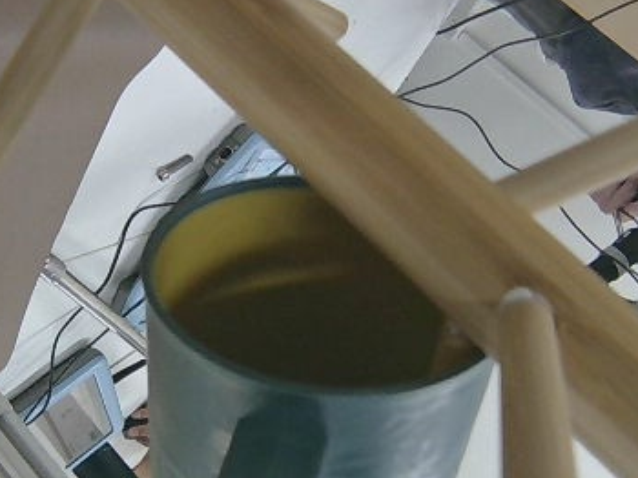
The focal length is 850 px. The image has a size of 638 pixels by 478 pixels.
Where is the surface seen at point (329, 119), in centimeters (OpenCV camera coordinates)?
(0.2, -2.3, 16.2)

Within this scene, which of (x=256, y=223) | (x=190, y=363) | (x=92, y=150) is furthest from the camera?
(x=92, y=150)

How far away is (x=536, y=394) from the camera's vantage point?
0.122m

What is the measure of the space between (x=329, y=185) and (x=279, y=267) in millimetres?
44

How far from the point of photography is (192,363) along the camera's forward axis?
14.9 cm

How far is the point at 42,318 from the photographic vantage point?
843 millimetres

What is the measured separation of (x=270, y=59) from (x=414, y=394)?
0.229ft

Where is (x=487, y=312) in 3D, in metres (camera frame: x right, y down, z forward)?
(0.030, 0.013, 0.153)

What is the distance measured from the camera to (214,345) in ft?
0.671

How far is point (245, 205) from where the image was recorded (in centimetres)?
19.6

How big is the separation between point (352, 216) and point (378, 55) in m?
0.872

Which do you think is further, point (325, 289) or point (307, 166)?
point (325, 289)

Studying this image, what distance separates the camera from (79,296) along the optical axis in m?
0.803

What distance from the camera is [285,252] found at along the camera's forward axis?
0.666 feet

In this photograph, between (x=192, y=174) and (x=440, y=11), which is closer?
(x=192, y=174)

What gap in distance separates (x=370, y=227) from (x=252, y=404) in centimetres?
4.1

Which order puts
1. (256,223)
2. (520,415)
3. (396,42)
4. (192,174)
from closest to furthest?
(520,415) → (256,223) → (192,174) → (396,42)

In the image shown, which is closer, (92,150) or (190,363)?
(190,363)

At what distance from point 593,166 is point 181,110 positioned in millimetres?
627

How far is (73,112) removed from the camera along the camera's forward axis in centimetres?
44.7

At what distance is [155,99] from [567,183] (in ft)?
1.925

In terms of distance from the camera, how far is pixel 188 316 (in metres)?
0.197

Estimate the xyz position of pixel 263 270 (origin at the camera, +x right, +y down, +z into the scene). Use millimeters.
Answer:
(-13, 8, 205)
